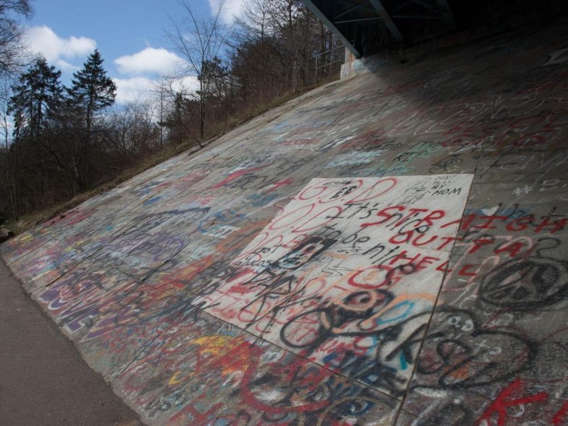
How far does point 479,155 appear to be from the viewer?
574 cm

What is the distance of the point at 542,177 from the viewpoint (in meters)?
4.60

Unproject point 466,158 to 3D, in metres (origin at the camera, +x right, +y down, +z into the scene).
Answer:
(2.60, -0.77, 5.78)

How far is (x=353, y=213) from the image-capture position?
5.46 metres

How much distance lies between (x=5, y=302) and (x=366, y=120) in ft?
28.1

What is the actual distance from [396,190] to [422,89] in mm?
6117

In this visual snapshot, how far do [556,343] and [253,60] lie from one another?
25618 millimetres

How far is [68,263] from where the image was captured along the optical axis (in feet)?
29.6

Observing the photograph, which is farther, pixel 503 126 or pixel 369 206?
pixel 503 126

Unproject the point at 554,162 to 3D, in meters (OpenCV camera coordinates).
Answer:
(3.18, -0.59, 4.79)

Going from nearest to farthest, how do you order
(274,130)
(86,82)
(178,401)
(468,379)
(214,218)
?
(468,379) < (178,401) < (214,218) < (274,130) < (86,82)

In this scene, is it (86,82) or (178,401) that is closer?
(178,401)

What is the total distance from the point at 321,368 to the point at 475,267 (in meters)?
1.64

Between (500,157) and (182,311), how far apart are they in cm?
462

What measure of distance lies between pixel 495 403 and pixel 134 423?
2.96 m

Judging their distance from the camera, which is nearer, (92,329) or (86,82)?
(92,329)

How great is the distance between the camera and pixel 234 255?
5.85 meters

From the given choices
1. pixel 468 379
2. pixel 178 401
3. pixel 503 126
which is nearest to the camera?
pixel 468 379

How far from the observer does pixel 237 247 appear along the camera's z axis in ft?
19.8

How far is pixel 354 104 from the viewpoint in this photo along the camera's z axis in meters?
11.7

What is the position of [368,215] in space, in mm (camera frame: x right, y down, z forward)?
(1096, 32, 5233)

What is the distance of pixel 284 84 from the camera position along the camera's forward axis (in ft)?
73.1

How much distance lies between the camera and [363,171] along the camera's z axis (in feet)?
22.1
